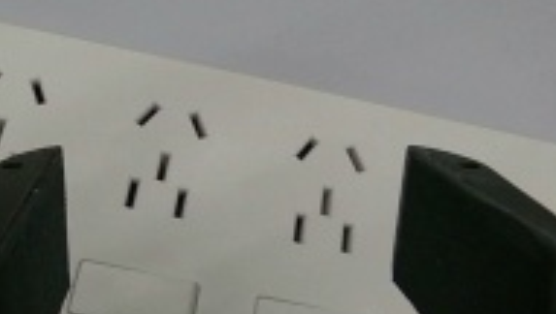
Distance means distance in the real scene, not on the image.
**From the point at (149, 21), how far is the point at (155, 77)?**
4.4cm

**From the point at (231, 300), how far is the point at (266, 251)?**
1.6cm

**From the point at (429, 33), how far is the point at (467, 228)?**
15.3cm

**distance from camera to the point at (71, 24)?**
20.3cm

